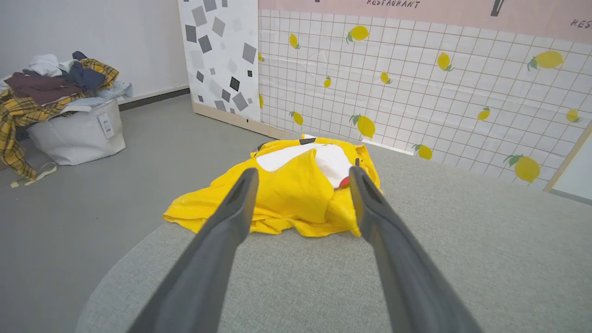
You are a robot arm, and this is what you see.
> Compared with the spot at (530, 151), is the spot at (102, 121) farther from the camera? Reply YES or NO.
YES
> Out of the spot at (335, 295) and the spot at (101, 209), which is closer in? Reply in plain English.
It looks like the spot at (335, 295) is nearer.
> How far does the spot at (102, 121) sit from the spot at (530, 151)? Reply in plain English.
Somewhere around 1.755 meters.
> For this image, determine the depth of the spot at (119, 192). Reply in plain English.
Its depth is about 0.912 meters.
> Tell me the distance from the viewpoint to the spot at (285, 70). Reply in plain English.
The spot at (285, 70) sits about 1.064 meters away.
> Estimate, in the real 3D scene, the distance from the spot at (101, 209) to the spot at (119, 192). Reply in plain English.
That's roughly 0.099 meters.
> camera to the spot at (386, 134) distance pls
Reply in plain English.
0.965 meters from the camera.
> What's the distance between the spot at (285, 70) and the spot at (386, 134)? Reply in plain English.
Roughly 0.546 meters in a straight line.
